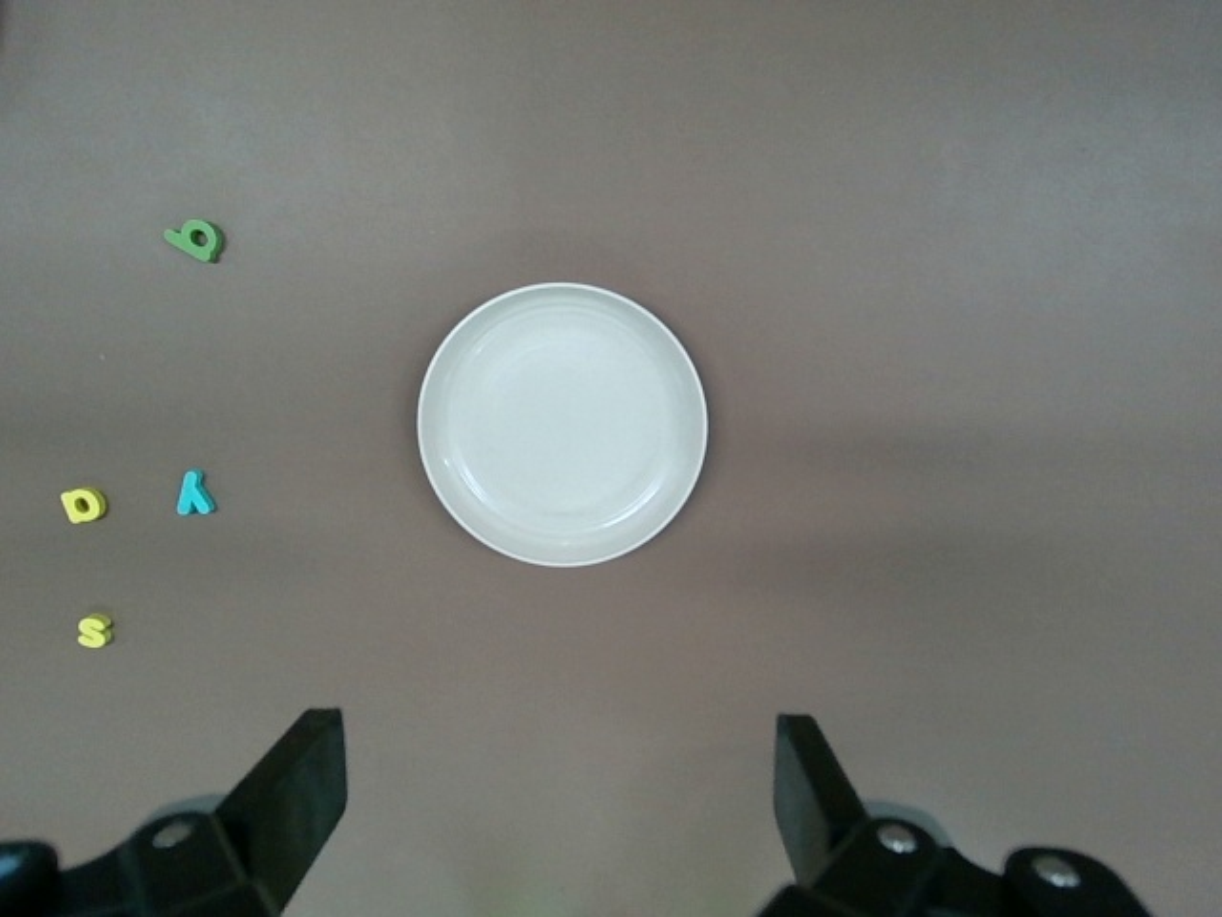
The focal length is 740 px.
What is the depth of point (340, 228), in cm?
49.6
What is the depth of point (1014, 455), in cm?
54.1
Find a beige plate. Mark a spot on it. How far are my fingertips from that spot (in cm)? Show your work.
Where the fingertips would meet: pixel (567, 730), depth ~ 16.4 cm
Beige plate: pixel (562, 426), depth ~ 52.5 cm
Forward = object depth - fingertip depth = 52.5 - 16.4 = 36.1 cm
Right of the fingertips ~ -2.7 cm
Down from the fingertips ~ -8.4 cm
Total distance = sqrt(forward**2 + right**2 + down**2) = sqrt(36.1**2 + (-2.7)**2 + (-8.4)**2) = 37.2 cm
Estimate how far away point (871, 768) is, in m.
0.605
